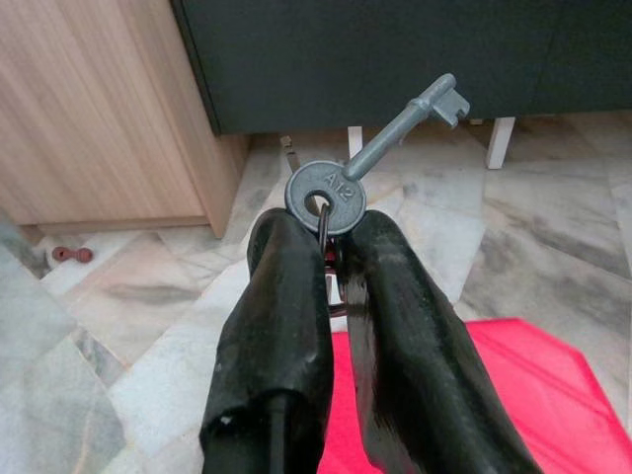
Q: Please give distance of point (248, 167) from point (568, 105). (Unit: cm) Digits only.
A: 88.2
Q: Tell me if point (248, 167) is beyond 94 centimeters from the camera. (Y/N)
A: Y
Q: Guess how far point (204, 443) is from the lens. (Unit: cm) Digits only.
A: 5.6
